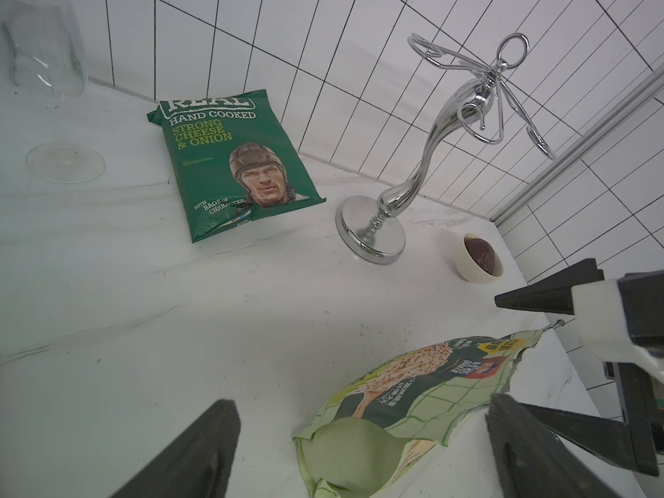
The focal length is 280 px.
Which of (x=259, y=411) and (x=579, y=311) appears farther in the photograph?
(x=259, y=411)

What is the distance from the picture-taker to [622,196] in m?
0.58

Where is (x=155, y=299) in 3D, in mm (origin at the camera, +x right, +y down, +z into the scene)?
(-192, 52, 317)

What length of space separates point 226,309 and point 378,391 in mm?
205

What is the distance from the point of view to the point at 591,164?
633mm

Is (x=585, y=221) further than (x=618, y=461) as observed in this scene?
Yes

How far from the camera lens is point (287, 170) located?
16.24 inches

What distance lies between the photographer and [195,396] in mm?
284

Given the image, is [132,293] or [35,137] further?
[35,137]

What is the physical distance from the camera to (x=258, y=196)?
1.238 ft

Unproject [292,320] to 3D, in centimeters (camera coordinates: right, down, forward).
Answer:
(-5.0, 8.9, 37.3)

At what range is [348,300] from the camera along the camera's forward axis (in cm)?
43.1

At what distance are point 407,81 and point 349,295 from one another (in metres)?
0.40

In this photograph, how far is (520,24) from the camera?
47.0 cm

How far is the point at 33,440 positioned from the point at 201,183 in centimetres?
26.6

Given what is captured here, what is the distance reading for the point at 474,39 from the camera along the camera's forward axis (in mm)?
482

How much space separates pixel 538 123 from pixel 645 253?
1.118 ft

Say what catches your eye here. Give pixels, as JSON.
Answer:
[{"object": "pouch", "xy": [414, 388]}]
